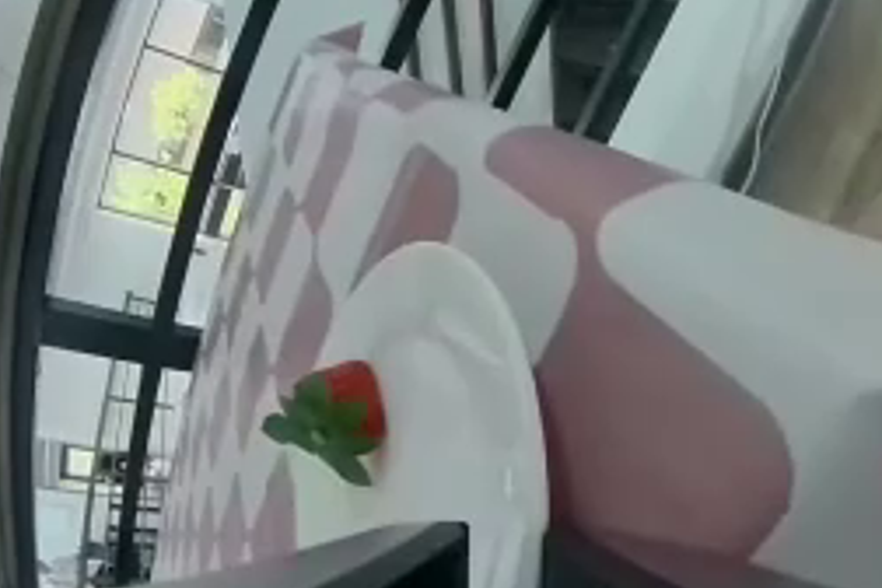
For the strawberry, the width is 34mm.
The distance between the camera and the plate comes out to 152mm.
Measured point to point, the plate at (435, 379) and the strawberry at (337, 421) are 37mm apart.
